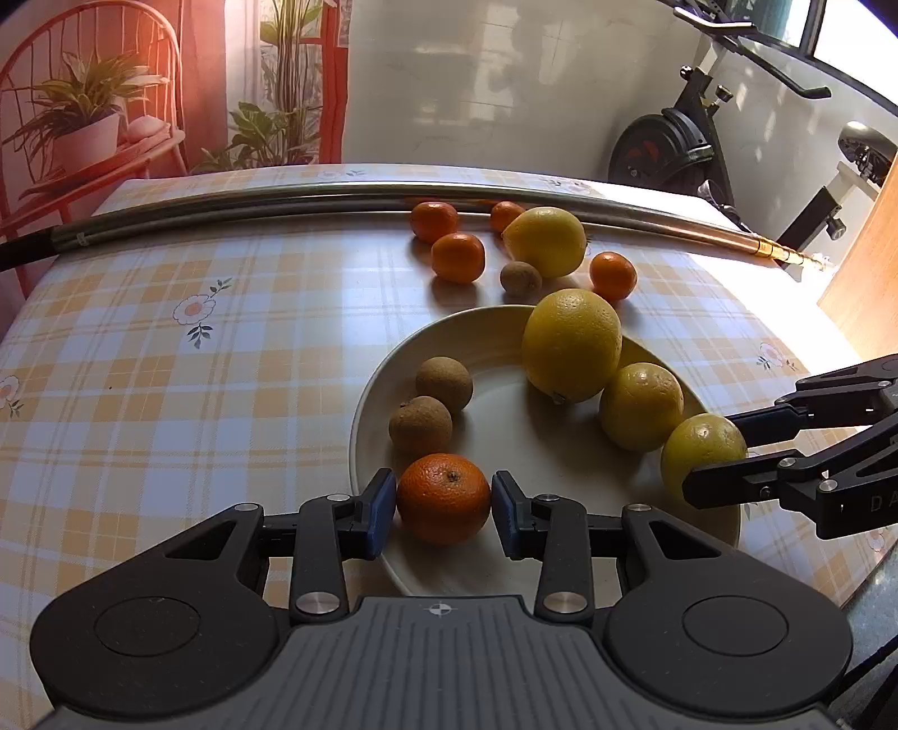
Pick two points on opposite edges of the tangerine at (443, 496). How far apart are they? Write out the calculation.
Actual size ≈ 3.4 cm
Opposite edges: (443, 453), (443, 546)
Size in pixels = 546 - 453 = 93 px
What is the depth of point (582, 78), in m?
1.150
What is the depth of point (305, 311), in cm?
25.6
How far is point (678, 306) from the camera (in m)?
0.322
